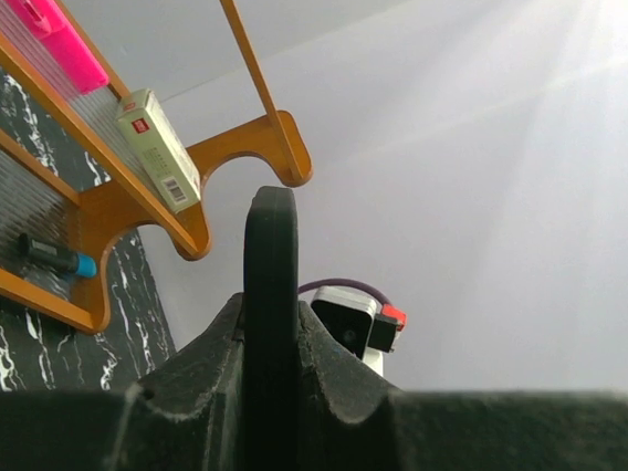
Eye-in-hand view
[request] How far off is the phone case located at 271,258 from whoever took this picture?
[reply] approx. 10.7 cm
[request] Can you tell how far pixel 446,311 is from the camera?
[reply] approx. 77.9 cm
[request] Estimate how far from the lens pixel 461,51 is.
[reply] approx. 83.8 cm
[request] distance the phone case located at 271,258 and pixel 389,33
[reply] approx. 84.0 cm
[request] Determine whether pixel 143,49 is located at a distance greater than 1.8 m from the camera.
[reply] no
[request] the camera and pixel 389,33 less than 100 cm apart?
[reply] yes
